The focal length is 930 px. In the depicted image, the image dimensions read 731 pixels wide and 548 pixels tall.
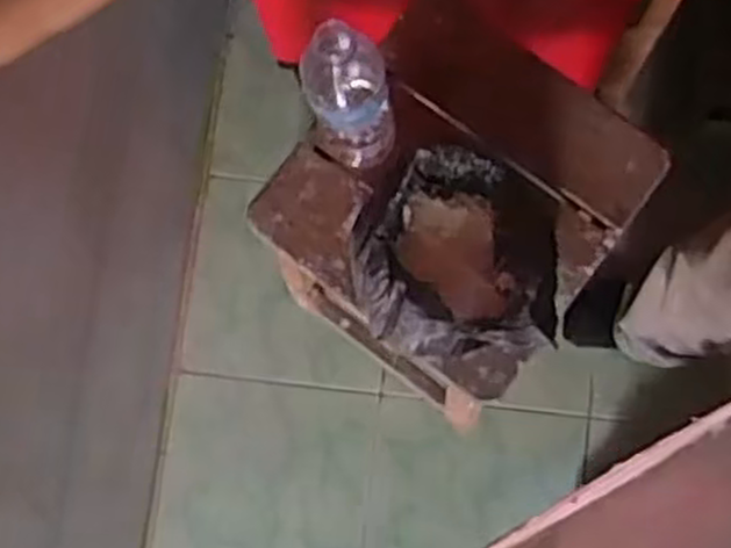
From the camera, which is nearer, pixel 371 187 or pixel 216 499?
pixel 371 187

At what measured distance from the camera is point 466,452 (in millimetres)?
1327

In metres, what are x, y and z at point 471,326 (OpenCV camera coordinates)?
(0.085, 0.043, 0.749)

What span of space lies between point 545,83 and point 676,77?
43.1 cm

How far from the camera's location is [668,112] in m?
1.27

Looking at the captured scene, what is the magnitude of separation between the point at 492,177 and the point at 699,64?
1.930 feet

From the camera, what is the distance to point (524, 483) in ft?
4.29

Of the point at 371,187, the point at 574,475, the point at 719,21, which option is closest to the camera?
the point at 371,187

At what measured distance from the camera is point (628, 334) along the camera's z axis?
1245 millimetres

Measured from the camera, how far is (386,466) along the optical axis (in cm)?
134.2

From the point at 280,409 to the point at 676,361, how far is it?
566mm

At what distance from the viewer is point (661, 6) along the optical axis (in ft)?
3.30

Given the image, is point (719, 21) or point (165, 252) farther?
point (165, 252)

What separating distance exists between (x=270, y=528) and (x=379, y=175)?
680 mm

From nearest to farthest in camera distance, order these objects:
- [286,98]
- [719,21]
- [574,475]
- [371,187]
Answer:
[371,187]
[719,21]
[574,475]
[286,98]

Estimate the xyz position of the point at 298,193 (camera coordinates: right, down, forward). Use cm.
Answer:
(-6.3, -7.6, 87.2)

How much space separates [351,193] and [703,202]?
670mm

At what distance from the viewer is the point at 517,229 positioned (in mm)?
792

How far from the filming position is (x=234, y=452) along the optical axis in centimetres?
136.0

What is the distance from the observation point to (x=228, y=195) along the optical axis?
1404mm

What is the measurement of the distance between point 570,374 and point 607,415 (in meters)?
0.08

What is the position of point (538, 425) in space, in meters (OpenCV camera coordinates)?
(0.246, 0.216, 1.317)

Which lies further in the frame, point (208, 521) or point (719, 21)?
point (208, 521)
